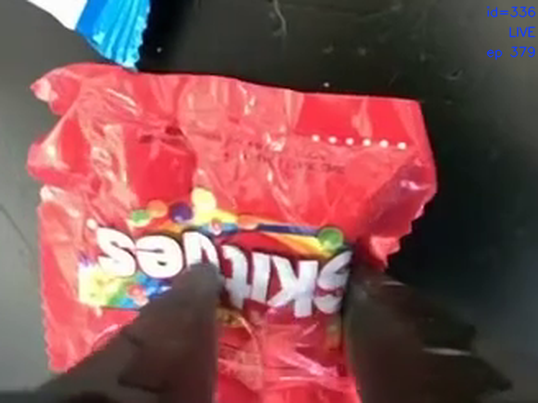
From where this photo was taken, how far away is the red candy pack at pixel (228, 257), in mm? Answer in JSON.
{"answer_mm": 91}
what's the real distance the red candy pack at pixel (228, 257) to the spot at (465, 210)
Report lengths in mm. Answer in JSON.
{"answer_mm": 40}
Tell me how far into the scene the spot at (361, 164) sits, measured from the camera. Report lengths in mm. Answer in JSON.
{"answer_mm": 83}
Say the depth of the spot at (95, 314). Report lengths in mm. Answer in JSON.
{"answer_mm": 97}
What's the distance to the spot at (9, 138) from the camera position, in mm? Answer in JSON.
{"answer_mm": 95}
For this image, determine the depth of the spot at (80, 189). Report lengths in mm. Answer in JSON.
{"answer_mm": 90}
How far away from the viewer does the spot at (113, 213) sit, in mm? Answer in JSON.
{"answer_mm": 90}
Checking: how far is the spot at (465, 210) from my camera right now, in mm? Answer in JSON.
{"answer_mm": 90}
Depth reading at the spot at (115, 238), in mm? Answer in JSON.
{"answer_mm": 92}
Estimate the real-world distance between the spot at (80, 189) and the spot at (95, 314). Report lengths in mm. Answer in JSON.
{"answer_mm": 24}
